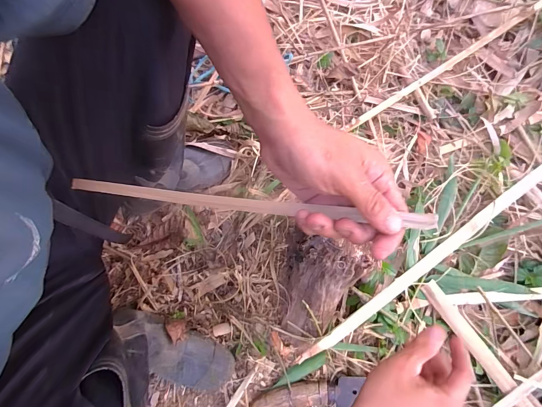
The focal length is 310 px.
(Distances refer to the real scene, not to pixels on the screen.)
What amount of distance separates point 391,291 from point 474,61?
650 millimetres

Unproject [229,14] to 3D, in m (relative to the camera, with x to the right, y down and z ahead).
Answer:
(-0.032, -0.146, 0.244)

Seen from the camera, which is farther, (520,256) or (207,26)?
(520,256)

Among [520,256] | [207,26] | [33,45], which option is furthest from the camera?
[520,256]

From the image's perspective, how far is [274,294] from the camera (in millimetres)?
618

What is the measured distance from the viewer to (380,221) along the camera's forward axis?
232 millimetres

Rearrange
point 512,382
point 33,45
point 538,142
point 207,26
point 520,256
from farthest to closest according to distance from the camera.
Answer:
point 538,142 → point 520,256 → point 512,382 → point 33,45 → point 207,26

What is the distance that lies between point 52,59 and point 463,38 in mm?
930

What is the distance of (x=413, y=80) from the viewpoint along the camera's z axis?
0.761 m

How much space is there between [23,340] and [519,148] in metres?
1.007

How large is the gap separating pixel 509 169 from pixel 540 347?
38.7cm

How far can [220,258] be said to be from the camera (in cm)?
65.9

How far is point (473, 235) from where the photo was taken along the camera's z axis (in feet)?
2.130

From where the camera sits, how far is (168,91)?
38.4 centimetres

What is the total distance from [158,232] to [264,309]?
0.281 metres

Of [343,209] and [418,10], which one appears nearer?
[343,209]

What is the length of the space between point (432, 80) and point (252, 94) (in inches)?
27.74

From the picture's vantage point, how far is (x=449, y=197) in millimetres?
661

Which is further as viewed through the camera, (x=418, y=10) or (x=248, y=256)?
(x=418, y=10)

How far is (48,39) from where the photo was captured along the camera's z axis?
29.3 cm

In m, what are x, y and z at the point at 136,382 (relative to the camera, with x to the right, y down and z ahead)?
(-0.182, 0.243, 0.427)

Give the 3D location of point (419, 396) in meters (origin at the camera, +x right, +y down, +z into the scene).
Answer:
(0.141, 0.182, 0.291)

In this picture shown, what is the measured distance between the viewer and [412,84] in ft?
2.455
